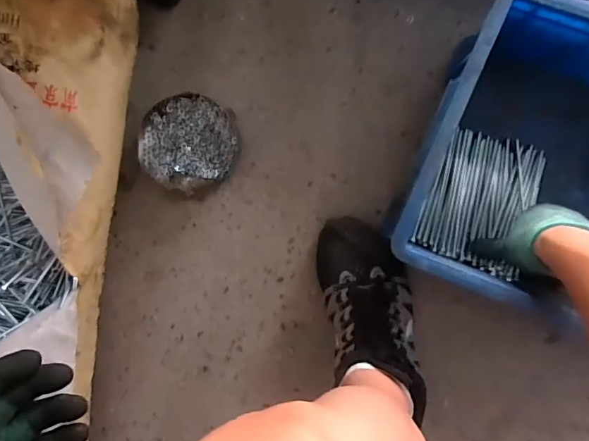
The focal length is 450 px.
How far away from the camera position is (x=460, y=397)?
2.108 ft

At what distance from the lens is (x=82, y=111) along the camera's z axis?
1.769 ft

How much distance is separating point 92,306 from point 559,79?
647mm

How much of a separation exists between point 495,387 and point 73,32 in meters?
0.716

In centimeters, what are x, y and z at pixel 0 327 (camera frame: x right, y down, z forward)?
(-38.4, 14.1, 55.5)

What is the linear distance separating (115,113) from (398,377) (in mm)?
475

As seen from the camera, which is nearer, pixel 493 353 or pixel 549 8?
pixel 549 8

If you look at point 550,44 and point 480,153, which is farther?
point 480,153

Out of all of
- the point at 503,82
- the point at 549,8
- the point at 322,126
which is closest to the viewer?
the point at 549,8

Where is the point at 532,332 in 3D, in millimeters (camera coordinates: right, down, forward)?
(302, 142, 637)

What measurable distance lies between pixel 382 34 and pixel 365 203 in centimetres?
22.4

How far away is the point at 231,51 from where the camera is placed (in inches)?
24.84

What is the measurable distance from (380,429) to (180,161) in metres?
0.452

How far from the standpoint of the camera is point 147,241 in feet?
2.068

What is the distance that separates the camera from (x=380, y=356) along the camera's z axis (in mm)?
531

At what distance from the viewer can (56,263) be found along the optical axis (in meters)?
0.543

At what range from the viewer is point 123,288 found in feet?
2.085

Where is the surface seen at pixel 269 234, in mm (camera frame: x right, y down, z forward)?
(-38, 20, 642)

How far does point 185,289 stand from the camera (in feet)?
2.119

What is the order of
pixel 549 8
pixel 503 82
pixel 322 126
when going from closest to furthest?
pixel 549 8, pixel 503 82, pixel 322 126

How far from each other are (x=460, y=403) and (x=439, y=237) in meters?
0.225

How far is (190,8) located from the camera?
623mm

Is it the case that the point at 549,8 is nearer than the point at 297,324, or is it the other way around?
the point at 549,8
